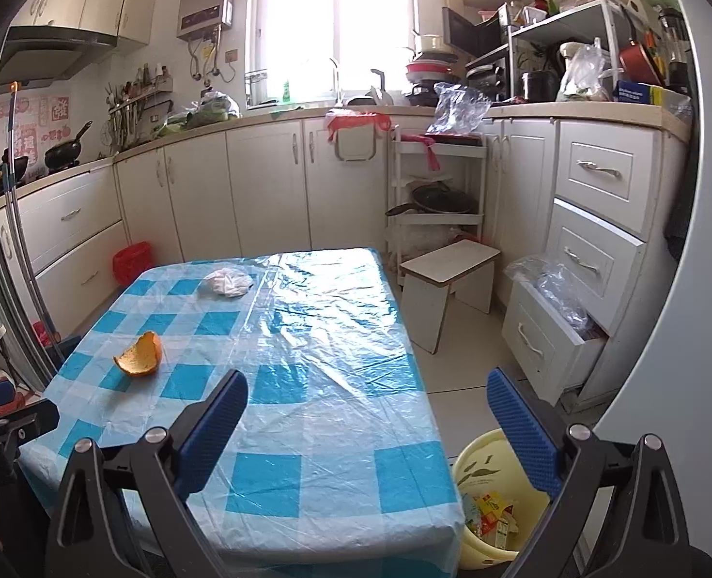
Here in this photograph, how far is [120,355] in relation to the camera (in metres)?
0.305

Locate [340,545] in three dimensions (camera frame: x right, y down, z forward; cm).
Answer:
(-1.2, 16.0, 13.4)

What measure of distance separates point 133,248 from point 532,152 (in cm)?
181.6

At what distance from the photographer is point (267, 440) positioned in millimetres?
216

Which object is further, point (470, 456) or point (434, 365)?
point (434, 365)

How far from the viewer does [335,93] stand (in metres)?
1.471

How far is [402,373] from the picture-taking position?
27.7cm

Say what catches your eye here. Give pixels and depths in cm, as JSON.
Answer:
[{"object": "yellow bin", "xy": [484, 469], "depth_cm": 42.2}]

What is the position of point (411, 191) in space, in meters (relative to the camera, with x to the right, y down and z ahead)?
(0.225, -0.400, 1.162)

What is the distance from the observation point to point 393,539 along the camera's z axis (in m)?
0.137

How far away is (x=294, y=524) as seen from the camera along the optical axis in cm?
14.8

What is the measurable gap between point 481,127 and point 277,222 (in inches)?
39.28

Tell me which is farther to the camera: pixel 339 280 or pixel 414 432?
pixel 339 280

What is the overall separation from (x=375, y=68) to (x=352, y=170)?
28.61 inches

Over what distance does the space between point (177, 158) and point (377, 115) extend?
0.971 metres

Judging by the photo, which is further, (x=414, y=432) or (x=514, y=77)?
(x=514, y=77)

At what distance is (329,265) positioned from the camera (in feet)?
1.671

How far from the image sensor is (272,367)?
298 millimetres
